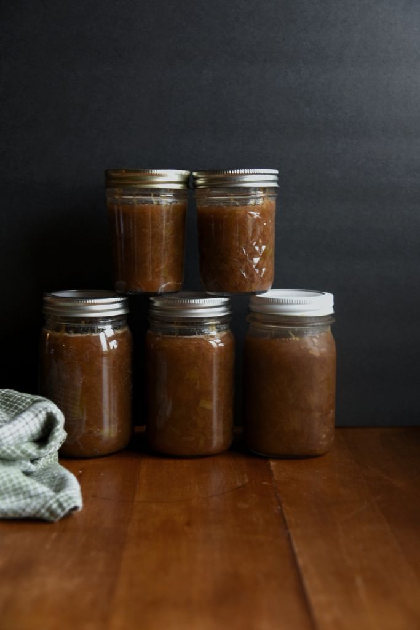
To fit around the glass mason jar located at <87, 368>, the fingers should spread 76 mm.
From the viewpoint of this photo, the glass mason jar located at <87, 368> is 966 mm away.
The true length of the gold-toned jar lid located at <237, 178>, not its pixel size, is 69 mm.
